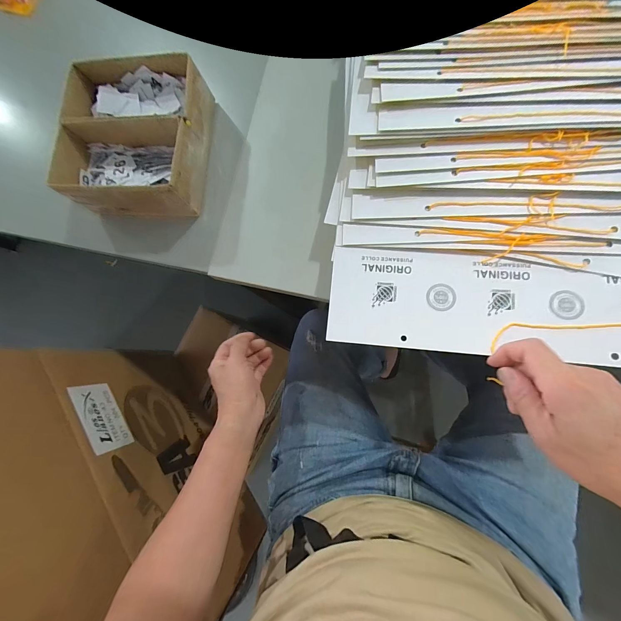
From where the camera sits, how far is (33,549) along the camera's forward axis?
0.317 metres

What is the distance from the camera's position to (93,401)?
19.21 inches

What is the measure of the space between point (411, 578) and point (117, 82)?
0.620 m

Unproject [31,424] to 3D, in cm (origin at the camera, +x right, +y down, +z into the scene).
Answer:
(-33.8, 13.8, 36.9)

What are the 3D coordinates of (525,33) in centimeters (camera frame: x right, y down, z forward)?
(21.3, -27.6, 30.2)

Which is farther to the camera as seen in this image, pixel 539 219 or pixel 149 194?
pixel 149 194

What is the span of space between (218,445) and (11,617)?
226 millimetres

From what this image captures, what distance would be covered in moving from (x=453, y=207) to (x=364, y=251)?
0.097 m

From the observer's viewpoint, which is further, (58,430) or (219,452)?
(58,430)

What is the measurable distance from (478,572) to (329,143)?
1.581 ft

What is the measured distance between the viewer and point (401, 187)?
0.316 m

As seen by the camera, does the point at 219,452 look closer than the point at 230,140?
Yes

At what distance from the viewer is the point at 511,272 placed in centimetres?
29.9

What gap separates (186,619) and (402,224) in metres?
0.426

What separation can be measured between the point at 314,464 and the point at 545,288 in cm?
34.0

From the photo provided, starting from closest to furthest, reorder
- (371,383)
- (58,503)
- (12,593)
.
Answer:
(12,593), (58,503), (371,383)

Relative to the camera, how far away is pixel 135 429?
533mm

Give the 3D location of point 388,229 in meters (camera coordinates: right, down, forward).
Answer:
(0.082, -0.085, 0.321)

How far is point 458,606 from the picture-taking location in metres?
0.225

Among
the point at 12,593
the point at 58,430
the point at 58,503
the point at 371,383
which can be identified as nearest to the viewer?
the point at 12,593

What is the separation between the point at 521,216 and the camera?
0.295 m

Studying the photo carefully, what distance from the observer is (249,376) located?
38.3cm

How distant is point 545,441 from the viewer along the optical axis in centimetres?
22.4
